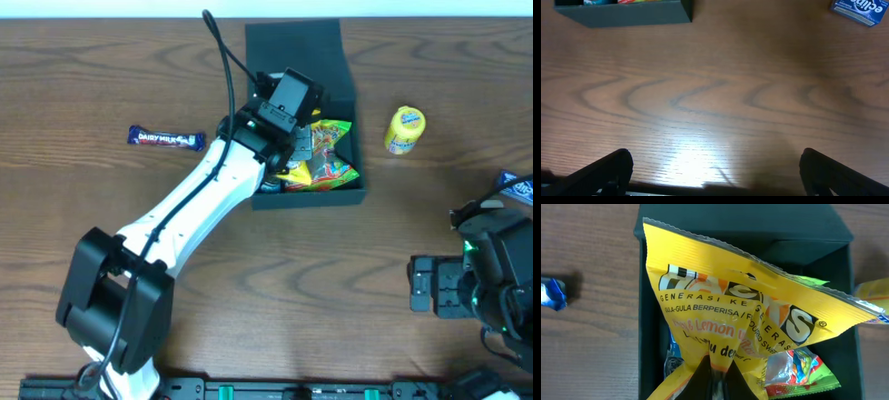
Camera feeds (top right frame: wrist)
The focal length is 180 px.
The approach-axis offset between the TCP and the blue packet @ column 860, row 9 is 9.7 in.
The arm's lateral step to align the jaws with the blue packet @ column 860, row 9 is 9.3 in right.
